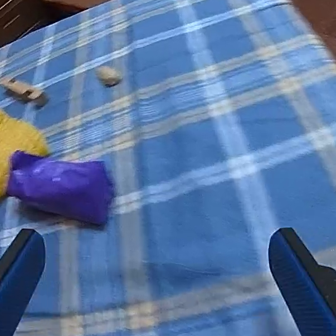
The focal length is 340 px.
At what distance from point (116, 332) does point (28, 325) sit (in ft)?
0.179

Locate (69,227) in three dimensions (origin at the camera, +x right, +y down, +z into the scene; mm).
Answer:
(-58, 36, 195)

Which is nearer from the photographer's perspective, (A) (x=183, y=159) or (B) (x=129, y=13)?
(A) (x=183, y=159)

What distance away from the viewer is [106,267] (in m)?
0.173

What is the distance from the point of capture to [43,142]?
0.232 metres

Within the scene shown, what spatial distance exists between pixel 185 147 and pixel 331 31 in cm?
53.9

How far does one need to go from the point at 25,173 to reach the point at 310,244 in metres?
0.165

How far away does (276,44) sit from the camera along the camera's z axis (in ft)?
0.755

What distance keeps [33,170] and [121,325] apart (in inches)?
4.16

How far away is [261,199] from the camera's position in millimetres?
169

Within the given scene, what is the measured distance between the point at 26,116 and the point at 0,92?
7.6 cm

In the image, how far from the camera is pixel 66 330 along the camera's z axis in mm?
158

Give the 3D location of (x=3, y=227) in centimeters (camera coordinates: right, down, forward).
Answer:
(-11.1, 4.2, 21.2)

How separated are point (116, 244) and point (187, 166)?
0.194 ft

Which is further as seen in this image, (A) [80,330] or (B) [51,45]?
(B) [51,45]

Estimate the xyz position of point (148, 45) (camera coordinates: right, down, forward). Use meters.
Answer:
(-0.016, -0.103, 0.276)

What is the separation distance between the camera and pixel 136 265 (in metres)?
0.169

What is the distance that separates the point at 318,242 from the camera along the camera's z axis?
0.146 meters

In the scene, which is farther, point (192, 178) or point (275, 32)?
point (275, 32)

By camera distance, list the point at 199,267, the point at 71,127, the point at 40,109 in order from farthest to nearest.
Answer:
the point at 40,109 > the point at 71,127 > the point at 199,267

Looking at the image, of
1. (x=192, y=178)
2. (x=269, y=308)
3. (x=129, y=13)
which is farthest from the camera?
(x=129, y=13)

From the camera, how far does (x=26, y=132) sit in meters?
0.240

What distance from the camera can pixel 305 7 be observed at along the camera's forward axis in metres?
0.572
